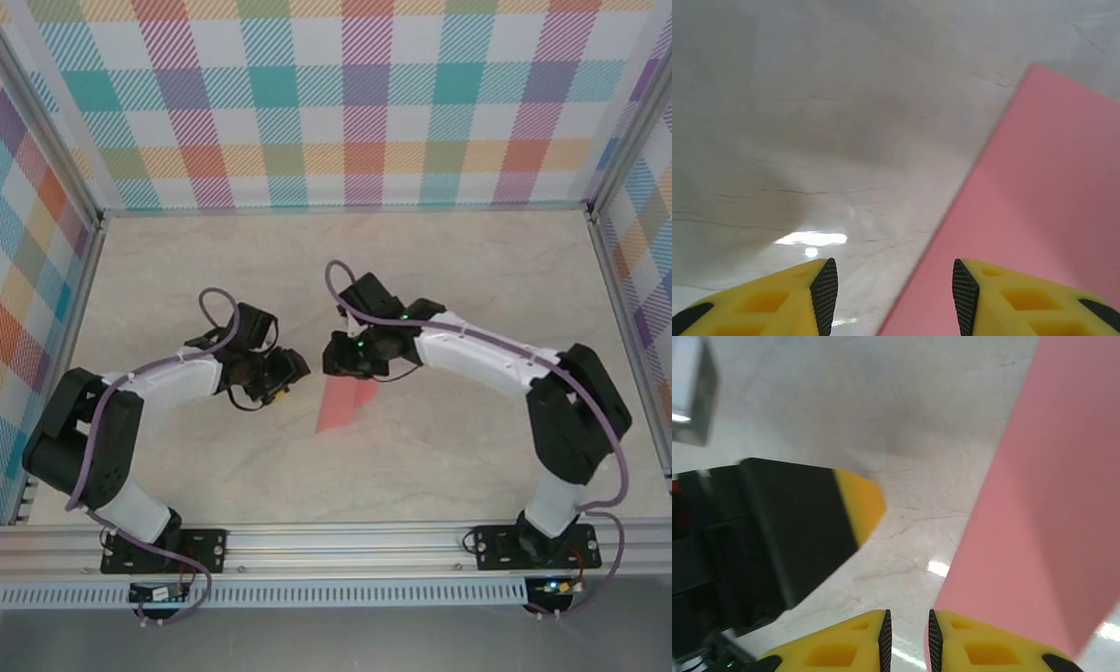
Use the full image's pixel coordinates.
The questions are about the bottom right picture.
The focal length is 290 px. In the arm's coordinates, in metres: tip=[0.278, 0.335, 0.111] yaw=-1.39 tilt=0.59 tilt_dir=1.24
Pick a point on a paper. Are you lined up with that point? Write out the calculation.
Paper: pixel (1056, 499)
Where the gripper would land: (991, 545)
Gap right in the image ≈ 0.033 m
Gap up in the image ≈ 0.031 m
Image right, in the arm's axes = (cos(yaw), sin(yaw)) = (cos(-1.39), sin(-1.39)) = (0.180, -0.984)
Image up, in the arm's axes = (-sin(yaw), cos(yaw)) = (0.984, 0.180)
Move = gap right * image right + gap up * image up = 0.033 * (0.180, -0.984) + 0.031 * (0.984, 0.180) = (0.036, -0.027) m
New position = tip + move = (0.278, 0.335) + (0.036, -0.027) = (0.314, 0.308) m
Distance to move = sqrt(0.036^2 + (-0.027)^2) = 0.045 m
Lined up (within 0.02 m)? 0.045 >= 0.02, so no
